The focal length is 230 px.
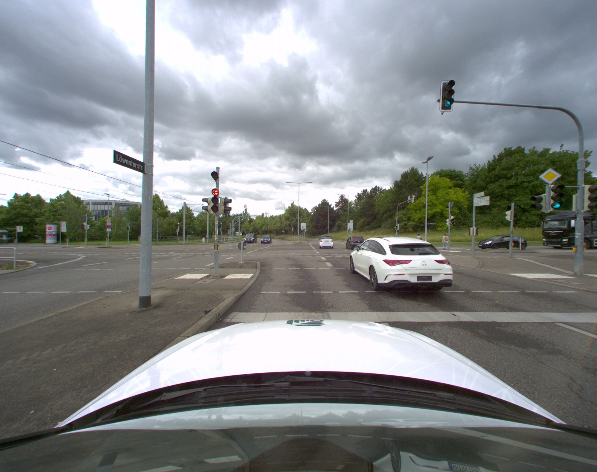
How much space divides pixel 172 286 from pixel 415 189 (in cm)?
5832

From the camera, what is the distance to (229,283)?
6972 mm

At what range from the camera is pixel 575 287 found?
242 inches

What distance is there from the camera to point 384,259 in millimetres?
5525

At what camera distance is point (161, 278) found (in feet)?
26.7

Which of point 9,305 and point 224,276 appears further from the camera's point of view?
point 224,276

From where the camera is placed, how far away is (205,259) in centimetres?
1415

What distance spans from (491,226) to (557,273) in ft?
143

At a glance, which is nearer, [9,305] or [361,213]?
[9,305]

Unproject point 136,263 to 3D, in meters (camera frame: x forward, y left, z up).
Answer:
(12.98, 9.16, -1.53)

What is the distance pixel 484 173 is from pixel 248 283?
65192 millimetres

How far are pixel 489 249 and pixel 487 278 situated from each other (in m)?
15.6

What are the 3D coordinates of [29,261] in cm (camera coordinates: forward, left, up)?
(1462, 1700, -157)

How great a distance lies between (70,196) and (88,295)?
69.7 m

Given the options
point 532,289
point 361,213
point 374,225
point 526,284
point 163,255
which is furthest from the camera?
point 361,213

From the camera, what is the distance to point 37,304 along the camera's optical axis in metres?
5.20

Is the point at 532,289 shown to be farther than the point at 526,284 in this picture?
No

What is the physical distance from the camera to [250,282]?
7.25 m

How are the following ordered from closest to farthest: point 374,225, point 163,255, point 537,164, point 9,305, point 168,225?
point 9,305, point 163,255, point 537,164, point 168,225, point 374,225

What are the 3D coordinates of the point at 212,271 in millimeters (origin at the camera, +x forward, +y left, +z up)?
(9097, 3429, -1399)

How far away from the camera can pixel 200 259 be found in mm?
14051

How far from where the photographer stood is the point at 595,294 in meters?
5.46

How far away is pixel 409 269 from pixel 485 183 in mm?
55679
